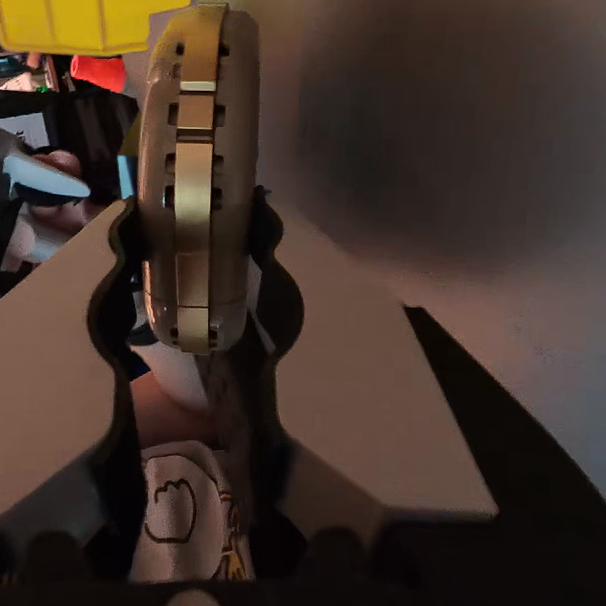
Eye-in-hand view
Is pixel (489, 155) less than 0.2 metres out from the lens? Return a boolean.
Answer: true
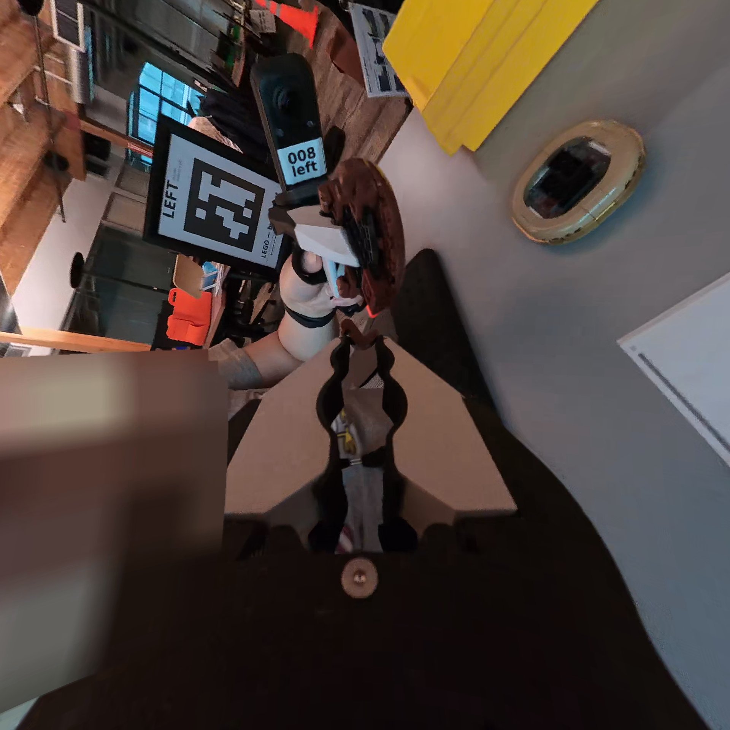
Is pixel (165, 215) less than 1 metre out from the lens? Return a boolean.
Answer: true
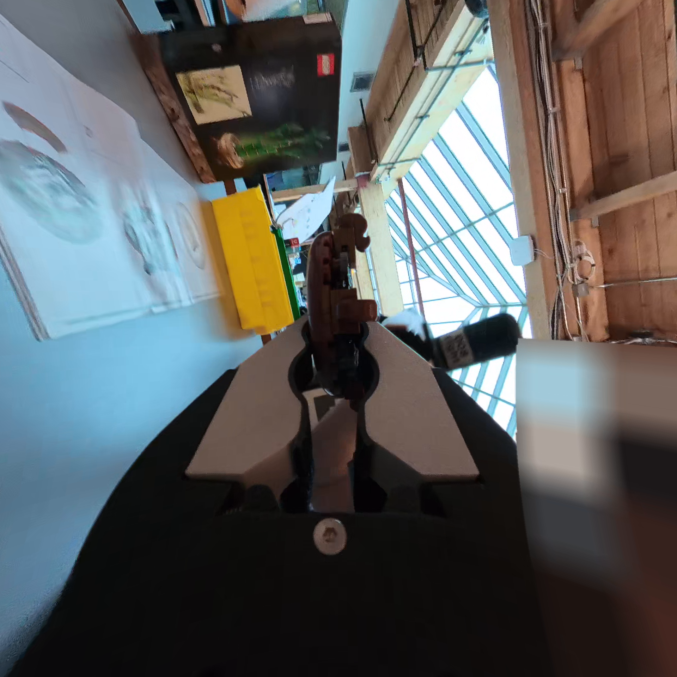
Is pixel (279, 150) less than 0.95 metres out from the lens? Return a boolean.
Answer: true
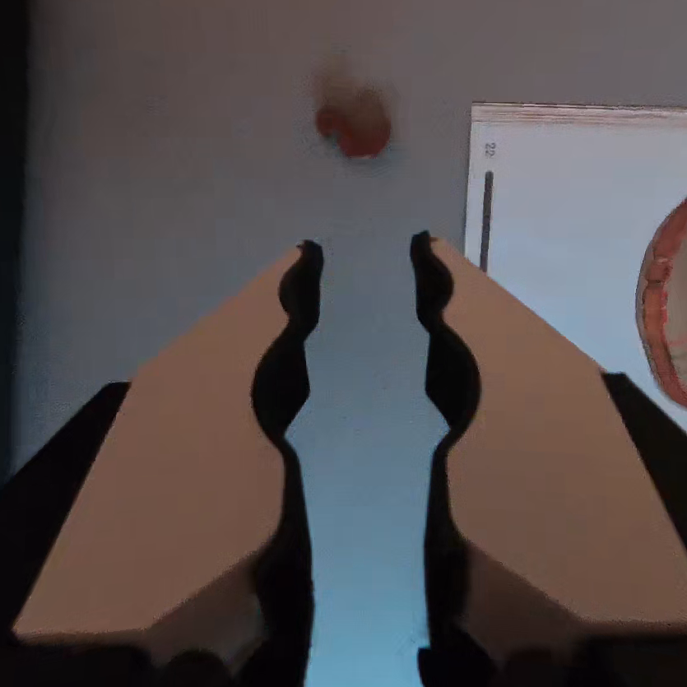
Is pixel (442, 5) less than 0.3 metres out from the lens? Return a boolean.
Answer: true
